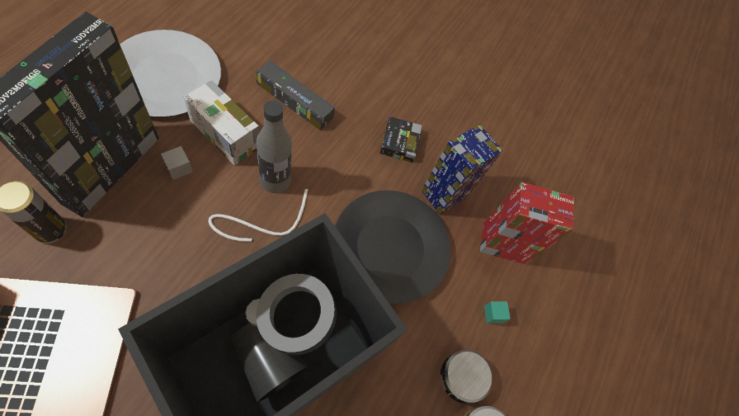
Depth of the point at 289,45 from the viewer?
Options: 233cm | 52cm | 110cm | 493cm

110cm

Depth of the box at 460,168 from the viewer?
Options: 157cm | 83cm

83cm

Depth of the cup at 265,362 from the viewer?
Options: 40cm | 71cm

71cm

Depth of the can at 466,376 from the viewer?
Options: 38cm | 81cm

81cm

